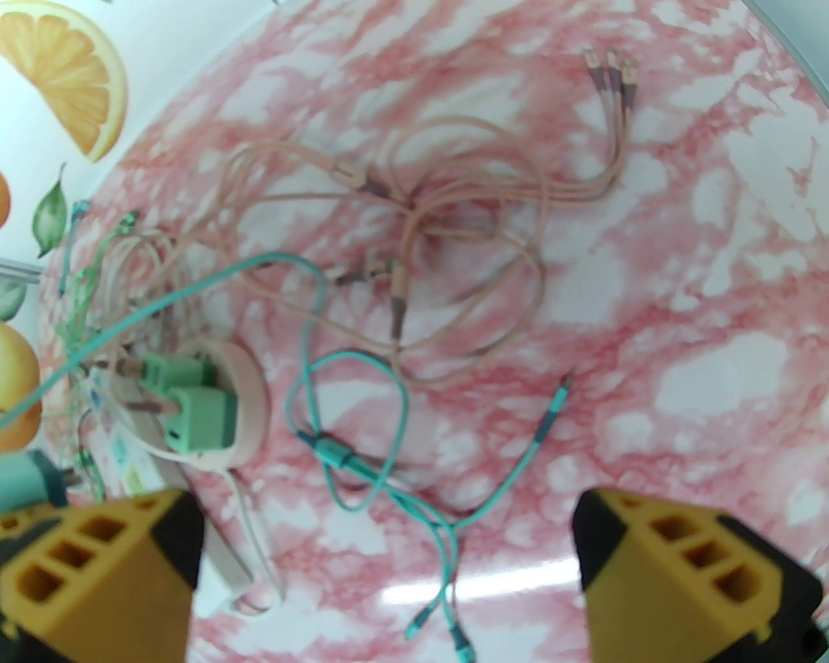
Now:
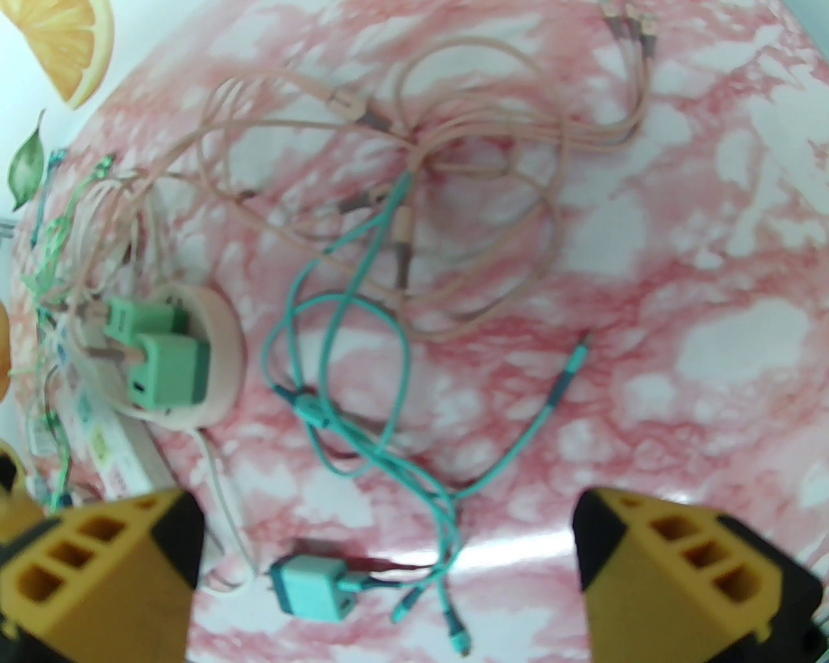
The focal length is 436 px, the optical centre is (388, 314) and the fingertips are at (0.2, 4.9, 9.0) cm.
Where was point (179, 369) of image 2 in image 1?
[209, 418]
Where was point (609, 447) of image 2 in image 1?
[594, 478]
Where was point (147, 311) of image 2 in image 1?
[179, 366]
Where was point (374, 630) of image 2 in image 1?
[390, 647]
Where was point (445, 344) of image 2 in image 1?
[445, 392]
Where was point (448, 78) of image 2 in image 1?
[440, 143]
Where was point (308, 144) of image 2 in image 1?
[317, 209]
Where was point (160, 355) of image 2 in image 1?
[192, 406]
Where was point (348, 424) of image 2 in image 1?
[361, 464]
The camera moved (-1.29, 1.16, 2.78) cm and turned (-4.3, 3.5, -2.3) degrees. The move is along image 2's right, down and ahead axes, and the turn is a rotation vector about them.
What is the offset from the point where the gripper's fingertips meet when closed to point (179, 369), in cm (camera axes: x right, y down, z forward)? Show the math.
Same point in image 1: (209, 418)
Lens distortion: too large to triangulate
Estimated depth ≈ 22.0 cm
Right of the camera ≈ -11.7 cm
Down from the camera ≈ 3.1 cm
Offset = (right, down, depth) − fingertips = (-11.7, 3.1, 22.0) − (0.2, 4.9, 9.0) = (-11.9, -1.8, 13.0) cm
Between the fingers? no
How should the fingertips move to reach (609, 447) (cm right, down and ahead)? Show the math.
Same point in image 1: (594, 478)
Lens distortion: small
Corrected for the turn = (594, 478) rotated by (4.3, -3.5, 2.3) degrees = (552, 445)
Shift in x = 552 − 609 = -57 px
Pixels from centre = 552 − 388 = 164 px
Depth = (focal length × move right − pixels from centre × move ahead) ÷ shift = (436 × (-1.29) − 164 × 2.78) ÷ (-57) = (-562.44 − 455.92) ÷ (-57) = -1018.36 ÷ (-57) = 17.9 cm
Right of the camera ≈ 10.6 cm
Down from the camera ≈ 6.4 cm
Offset = (right, down, depth) − fingertips = (10.6, 6.4, 17.9) − (0.2, 4.9, 9.0) = (10.4, 1.5, 8.9) cm
Between the fingers? no
